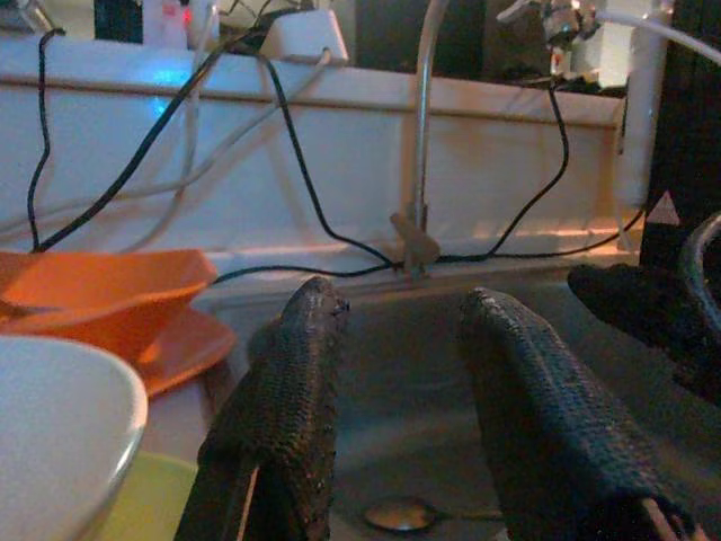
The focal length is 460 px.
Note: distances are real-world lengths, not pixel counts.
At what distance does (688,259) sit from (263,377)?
0.18m

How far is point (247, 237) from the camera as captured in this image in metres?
0.51

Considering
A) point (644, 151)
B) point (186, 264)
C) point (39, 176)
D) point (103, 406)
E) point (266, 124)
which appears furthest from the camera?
point (644, 151)

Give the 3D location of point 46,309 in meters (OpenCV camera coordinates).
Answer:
(-0.191, 0.020, 0.266)

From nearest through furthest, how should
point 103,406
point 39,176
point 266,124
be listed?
1. point 103,406
2. point 39,176
3. point 266,124

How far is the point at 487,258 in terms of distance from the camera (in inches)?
24.56

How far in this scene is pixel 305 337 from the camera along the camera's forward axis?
0.07 m

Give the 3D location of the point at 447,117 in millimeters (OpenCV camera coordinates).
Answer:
(105, -202, 573)

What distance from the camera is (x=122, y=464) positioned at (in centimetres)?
11.5

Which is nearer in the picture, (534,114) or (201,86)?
(201,86)

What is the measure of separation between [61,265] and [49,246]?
4.2cm

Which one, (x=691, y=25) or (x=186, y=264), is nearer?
(x=186, y=264)

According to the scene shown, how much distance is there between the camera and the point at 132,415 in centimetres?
12.7

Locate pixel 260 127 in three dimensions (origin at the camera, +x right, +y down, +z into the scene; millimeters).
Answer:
(-114, -161, 488)

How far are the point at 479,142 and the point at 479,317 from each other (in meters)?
0.56

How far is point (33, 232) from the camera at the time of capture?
15.86 inches

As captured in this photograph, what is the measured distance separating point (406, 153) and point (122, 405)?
480mm

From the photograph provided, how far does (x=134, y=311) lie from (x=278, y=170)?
0.981ft

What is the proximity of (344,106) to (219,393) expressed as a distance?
0.36 m

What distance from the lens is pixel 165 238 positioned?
471mm

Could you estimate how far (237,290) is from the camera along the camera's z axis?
473mm

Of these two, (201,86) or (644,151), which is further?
(644,151)

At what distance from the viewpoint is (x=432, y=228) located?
1.987 feet
